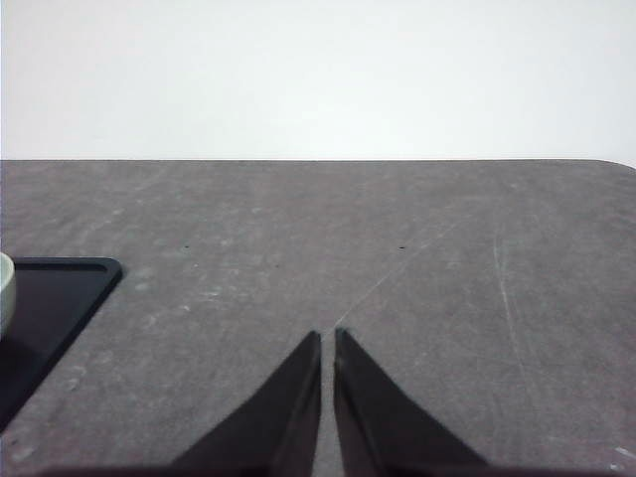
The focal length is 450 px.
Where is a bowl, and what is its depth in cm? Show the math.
Location: (5, 294)
Edge pixels: (7, 255), (7, 326)
Span in pixels = 326 - 255 = 71 px
Physical span ≈ 5.0 cm
Depth = focal length · physical span / span in pixels = 450 · 5.0 / 71 = 31.7 cm
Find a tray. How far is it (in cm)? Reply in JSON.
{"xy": [55, 298], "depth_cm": 38.5}
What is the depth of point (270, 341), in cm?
34.2
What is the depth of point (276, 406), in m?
0.083
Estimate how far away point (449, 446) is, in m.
0.071
